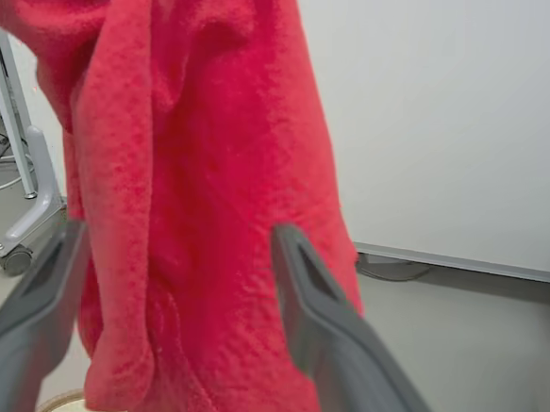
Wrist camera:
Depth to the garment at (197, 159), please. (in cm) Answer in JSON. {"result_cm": 13.2}
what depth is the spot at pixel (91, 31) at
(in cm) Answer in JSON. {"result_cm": 10.3}
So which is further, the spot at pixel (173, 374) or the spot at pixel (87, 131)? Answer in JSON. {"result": "spot at pixel (173, 374)"}
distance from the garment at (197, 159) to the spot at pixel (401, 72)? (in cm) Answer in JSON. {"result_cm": 57.7}
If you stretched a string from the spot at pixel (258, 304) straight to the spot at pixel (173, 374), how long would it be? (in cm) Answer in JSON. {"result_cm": 3.5}
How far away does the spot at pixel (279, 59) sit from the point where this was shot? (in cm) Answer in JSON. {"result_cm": 12.6}
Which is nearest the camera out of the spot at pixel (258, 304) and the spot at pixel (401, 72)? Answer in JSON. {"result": "spot at pixel (258, 304)"}
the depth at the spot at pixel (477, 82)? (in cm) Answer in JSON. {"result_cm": 64.2}
